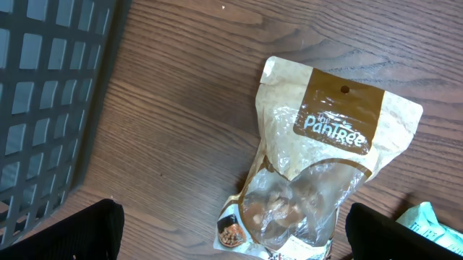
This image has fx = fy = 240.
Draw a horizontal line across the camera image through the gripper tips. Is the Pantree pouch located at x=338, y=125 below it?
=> no
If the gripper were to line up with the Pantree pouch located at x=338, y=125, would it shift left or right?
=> right
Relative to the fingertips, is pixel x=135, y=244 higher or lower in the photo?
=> lower
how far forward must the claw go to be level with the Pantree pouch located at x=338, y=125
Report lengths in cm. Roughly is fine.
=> around 12 centimeters
